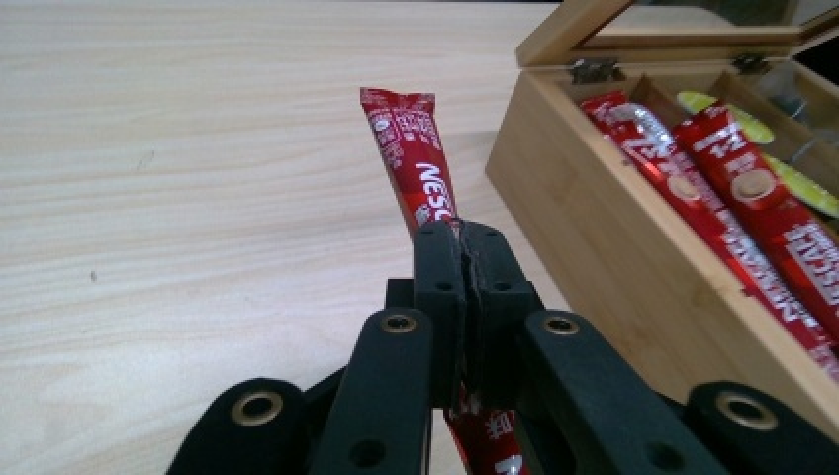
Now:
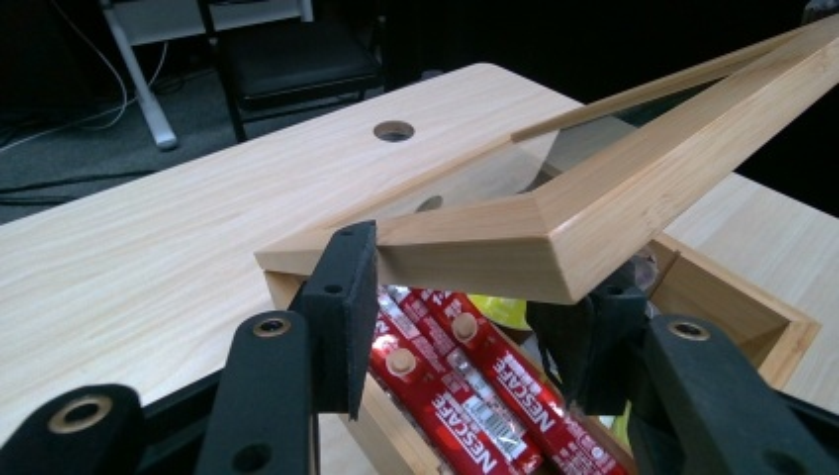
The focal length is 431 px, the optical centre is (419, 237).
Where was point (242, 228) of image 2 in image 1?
[443, 70]
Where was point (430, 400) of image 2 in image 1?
[719, 233]
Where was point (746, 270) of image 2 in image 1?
out of view
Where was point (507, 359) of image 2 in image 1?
[809, 228]
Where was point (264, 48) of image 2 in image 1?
out of view
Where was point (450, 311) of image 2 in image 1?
[734, 166]
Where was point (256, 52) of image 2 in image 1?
out of view
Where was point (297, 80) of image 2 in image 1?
out of view
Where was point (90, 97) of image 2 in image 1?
out of view
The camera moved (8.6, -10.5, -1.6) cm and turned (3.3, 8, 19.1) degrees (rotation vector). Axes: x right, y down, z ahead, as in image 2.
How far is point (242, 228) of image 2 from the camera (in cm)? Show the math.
In image 1: (443, 70)
Lens distortion: small
With the camera's turn undone = (443, 70) rotated by (-3.3, -8, -19.1) degrees = (332, 107)
Parallax in y = 107 - 228 = -121 px
Pixels from centre = 107 - 237 = -130 px
Depth = (focal length × move down - pixels from centre × move ahead) / parallax = (431 × (-10.5) - (-130) × (-1.6)) / (-121) = (-4525.5 - 208) / (-121) = -4733.5 / (-121) = 39.1 cm
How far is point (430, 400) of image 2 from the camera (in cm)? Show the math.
In image 1: (719, 233)
Lens distortion: small
With the camera's turn undone = (719, 233) rotated by (-3.3, -8, -19.1) degrees = (625, 176)
Parallax in y = 176 - 400 = -224 px
Pixels from centre = 176 - 237 = -61 px
Depth = (focal length × move down - pixels from centre × move ahead) / parallax = (431 × (-10.5) - (-61) × (-1.6)) / (-224) = (-4525.5 - 97.6) / (-224) = -4623.1 / (-224) = 20.6 cm
